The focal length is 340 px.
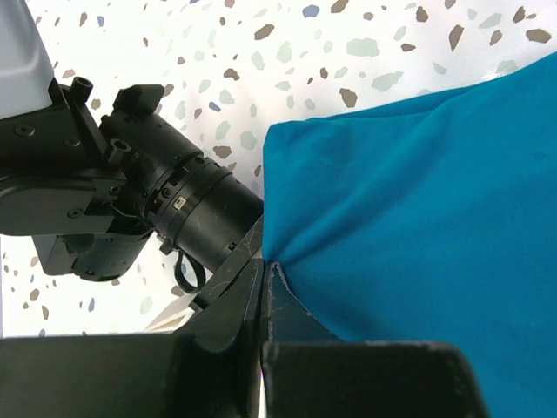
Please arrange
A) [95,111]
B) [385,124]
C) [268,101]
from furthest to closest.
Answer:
[95,111] → [268,101] → [385,124]

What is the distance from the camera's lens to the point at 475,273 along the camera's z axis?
0.18 metres

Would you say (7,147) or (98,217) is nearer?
(7,147)

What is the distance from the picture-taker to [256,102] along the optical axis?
0.980ft

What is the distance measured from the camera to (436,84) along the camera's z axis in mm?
234

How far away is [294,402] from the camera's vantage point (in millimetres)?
30

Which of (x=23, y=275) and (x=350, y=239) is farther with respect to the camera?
(x=23, y=275)

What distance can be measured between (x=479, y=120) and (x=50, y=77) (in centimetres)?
21.5

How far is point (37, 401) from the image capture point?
0.097ft

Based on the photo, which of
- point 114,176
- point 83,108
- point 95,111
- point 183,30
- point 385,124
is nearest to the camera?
point 114,176

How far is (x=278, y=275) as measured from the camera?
0.12 metres

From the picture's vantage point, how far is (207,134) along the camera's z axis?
1.044 ft

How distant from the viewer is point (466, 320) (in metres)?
0.18

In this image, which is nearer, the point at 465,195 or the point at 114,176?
the point at 114,176

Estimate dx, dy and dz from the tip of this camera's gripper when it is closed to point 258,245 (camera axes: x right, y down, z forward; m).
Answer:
(-0.006, -0.007, 0.030)

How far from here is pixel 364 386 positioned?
31 millimetres

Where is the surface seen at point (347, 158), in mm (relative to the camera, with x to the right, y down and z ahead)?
(40, -34, 213)

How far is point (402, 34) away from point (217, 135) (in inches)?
6.84

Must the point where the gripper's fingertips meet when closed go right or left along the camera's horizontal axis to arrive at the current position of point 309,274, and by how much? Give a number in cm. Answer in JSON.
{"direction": "right", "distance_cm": 2.2}

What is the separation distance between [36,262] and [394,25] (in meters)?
0.46

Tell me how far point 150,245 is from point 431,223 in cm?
25.7

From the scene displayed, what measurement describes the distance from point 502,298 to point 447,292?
2.8 cm

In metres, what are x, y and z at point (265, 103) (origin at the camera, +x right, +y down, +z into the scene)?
(-0.016, -0.094, 0.294)

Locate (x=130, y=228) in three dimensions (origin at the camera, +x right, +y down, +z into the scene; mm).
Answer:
(-101, 11, 222)

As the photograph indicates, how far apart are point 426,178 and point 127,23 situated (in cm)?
38.8

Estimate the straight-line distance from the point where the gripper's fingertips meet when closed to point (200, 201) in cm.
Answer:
6.5

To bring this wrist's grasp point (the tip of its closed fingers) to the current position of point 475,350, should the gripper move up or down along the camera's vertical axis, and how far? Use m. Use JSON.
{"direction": "down", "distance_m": 0.049}
